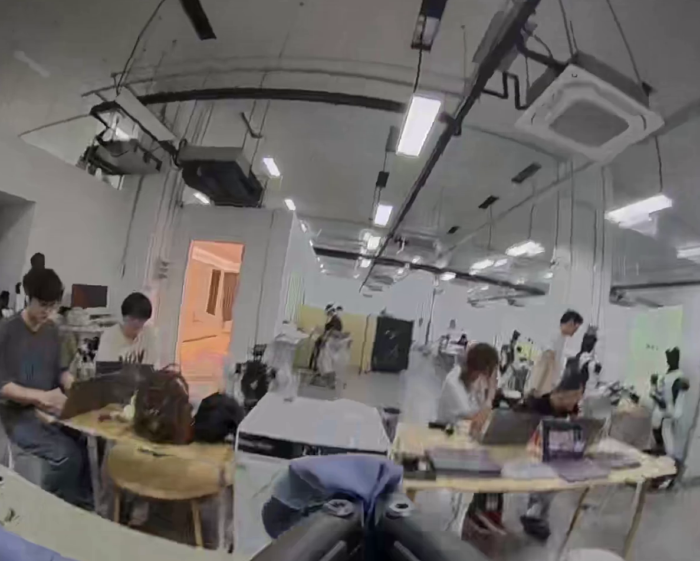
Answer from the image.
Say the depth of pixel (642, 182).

4.83 m

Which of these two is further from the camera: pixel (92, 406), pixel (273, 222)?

pixel (273, 222)

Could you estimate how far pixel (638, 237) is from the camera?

5.35 m

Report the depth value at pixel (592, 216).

5.48 m

